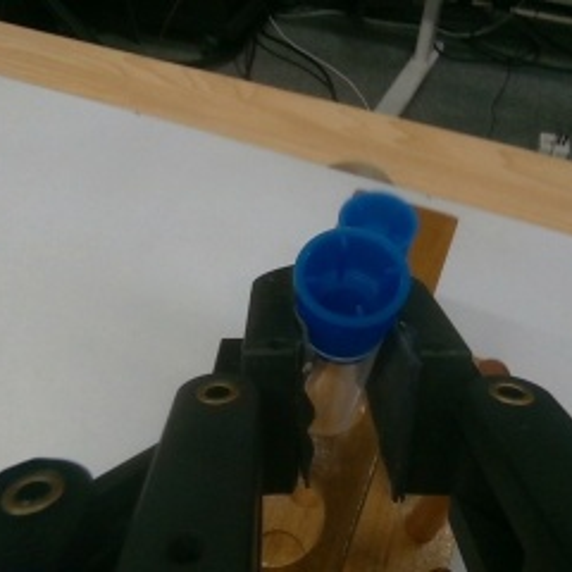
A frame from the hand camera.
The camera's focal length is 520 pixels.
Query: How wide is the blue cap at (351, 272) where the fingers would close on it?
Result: Close to 0.017 m.
